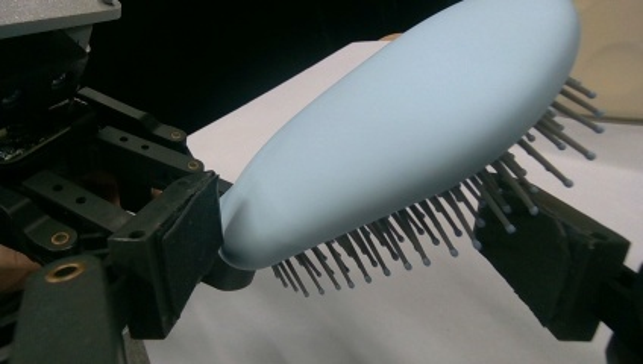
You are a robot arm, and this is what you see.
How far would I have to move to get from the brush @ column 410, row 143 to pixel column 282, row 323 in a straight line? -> About 14.6 cm.
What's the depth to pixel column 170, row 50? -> About 101.5 cm.
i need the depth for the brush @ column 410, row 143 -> About 7.2 cm.
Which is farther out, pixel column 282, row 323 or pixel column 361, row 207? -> Pixel column 282, row 323.
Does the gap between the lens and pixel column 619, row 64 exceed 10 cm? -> Yep.
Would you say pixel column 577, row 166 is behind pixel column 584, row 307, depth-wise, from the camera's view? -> Yep.
